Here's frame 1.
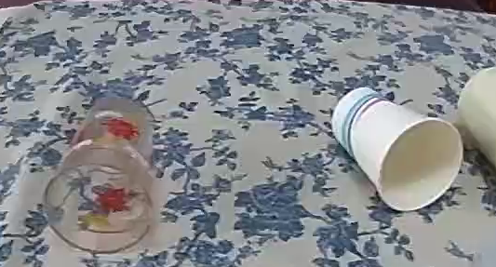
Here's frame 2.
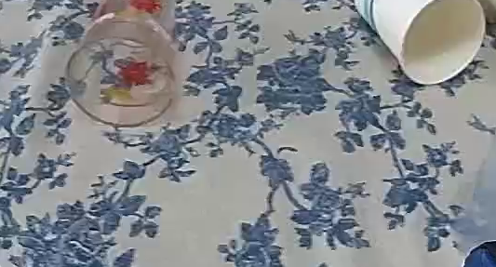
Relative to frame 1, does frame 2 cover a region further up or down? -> down
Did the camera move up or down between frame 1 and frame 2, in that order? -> down
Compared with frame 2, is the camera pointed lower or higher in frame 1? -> higher
